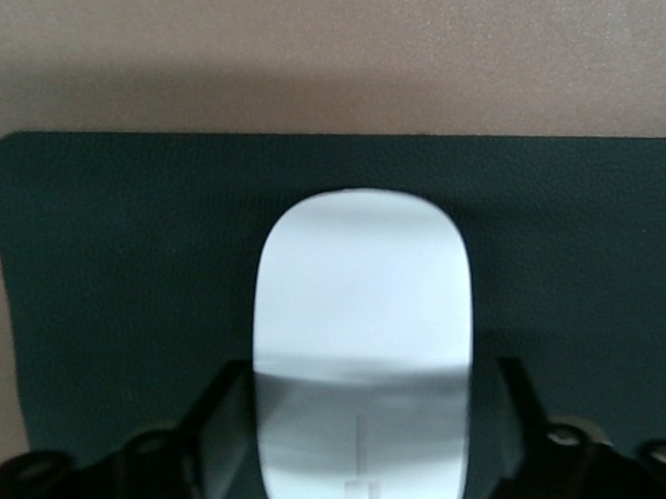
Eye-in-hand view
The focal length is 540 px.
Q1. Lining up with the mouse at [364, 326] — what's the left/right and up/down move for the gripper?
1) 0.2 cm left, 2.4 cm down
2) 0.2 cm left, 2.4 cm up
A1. 2)

